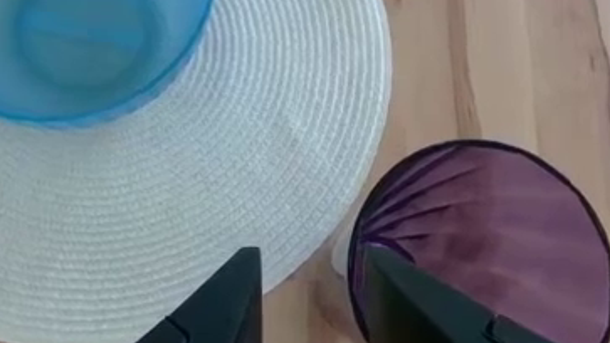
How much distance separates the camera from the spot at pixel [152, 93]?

roughly 28.3 cm

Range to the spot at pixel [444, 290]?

roughly 8.6 cm

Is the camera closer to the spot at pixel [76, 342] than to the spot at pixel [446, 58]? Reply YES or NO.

YES

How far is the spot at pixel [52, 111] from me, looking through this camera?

roughly 31.5 cm

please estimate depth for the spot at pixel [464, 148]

roughly 18.9 cm

